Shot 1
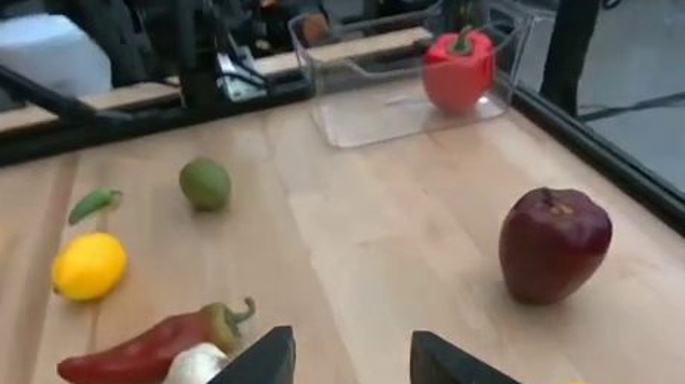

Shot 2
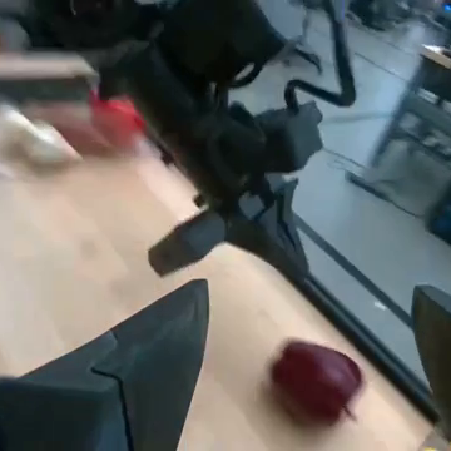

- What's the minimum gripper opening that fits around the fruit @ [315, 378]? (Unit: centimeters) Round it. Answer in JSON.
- {"result_cm": 8}
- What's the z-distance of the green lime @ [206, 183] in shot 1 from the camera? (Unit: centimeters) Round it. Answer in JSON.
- {"result_cm": 48}
